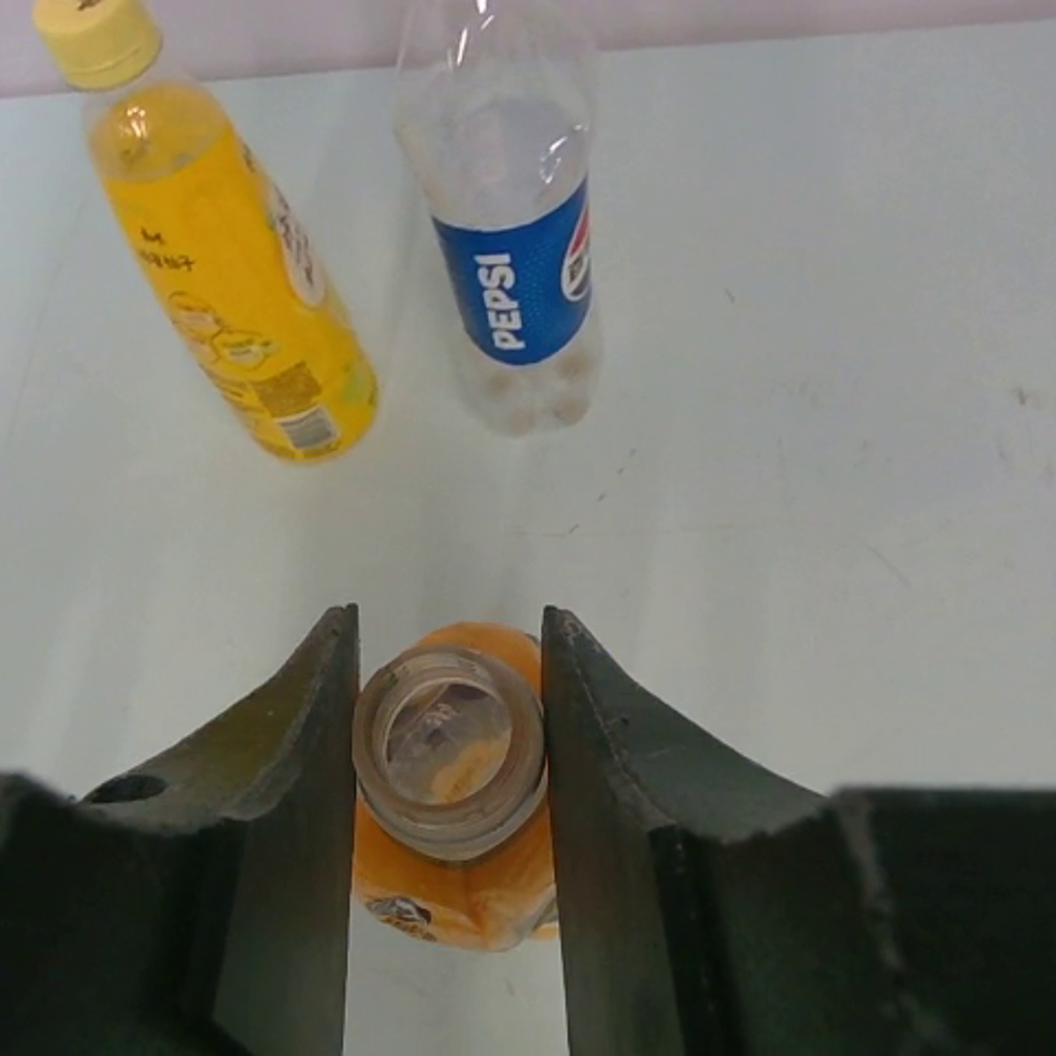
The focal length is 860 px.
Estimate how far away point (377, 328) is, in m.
0.449
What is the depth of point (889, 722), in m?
0.336
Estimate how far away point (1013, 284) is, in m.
0.403
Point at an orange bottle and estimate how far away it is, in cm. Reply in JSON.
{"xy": [456, 870], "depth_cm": 14.1}
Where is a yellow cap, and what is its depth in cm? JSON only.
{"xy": [104, 42], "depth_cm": 23.4}
